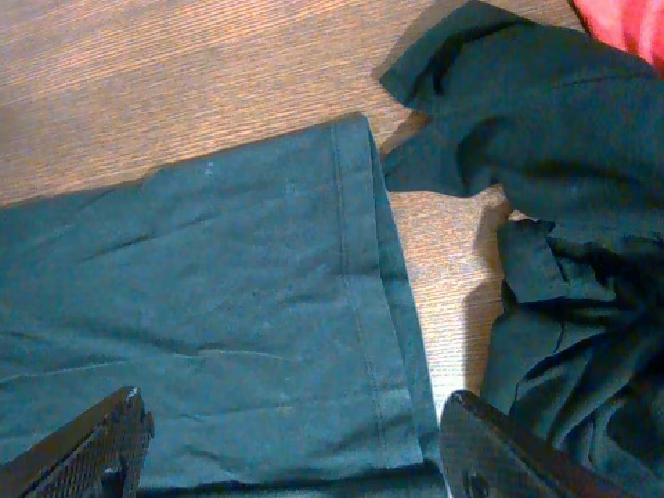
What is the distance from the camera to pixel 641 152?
0.842 ft

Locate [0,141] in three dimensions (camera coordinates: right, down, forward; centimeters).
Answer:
(-25.3, -8.2, 31.9)

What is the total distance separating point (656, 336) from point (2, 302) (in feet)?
1.396

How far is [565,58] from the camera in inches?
10.43

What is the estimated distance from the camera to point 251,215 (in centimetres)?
30.5

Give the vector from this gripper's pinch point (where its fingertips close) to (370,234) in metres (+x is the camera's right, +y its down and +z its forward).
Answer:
(0.033, -0.044, 0.205)

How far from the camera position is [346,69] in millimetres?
302

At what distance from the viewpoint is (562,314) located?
26.7 cm

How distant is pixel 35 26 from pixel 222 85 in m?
0.157

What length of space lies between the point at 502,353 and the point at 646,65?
0.588ft

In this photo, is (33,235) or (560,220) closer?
(560,220)

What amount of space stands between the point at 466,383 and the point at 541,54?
0.203m

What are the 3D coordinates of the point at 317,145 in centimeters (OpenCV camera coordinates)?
(-1.0, -6.9, 30.1)

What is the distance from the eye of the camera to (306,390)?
0.989ft

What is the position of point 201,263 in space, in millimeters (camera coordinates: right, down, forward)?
(-92, 10, 307)

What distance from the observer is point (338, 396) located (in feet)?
0.984

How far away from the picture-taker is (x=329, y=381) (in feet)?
0.986

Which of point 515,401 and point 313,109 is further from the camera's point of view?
point 313,109

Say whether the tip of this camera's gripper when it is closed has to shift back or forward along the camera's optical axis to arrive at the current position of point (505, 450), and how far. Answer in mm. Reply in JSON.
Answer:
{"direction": "back", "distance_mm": 23}

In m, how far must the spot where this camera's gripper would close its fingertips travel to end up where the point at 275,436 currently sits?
0.230

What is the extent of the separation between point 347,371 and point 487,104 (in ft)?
0.617

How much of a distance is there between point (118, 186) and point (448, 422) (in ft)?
0.961

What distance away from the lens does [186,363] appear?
30.7 cm

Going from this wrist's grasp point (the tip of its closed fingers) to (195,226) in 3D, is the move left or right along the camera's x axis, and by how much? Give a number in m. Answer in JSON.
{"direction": "left", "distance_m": 0.087}

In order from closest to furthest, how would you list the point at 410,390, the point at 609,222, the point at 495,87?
the point at 609,222
the point at 495,87
the point at 410,390

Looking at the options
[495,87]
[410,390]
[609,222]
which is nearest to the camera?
[609,222]

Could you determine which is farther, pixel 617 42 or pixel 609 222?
pixel 617 42
